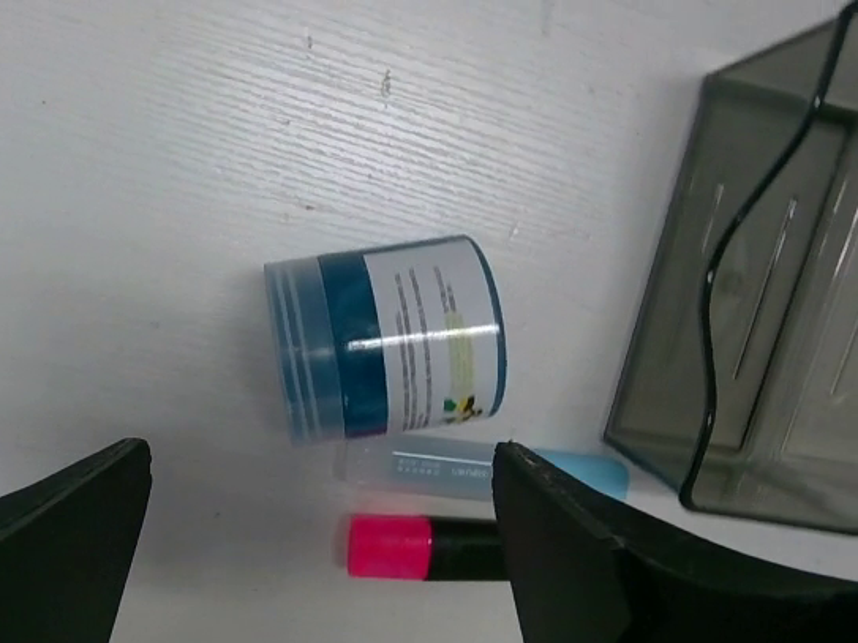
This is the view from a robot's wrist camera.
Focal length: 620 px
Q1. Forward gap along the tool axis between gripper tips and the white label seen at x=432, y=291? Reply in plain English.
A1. 57 mm along the approach axis.

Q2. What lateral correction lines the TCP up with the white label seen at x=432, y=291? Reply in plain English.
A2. About 32 mm to the right.

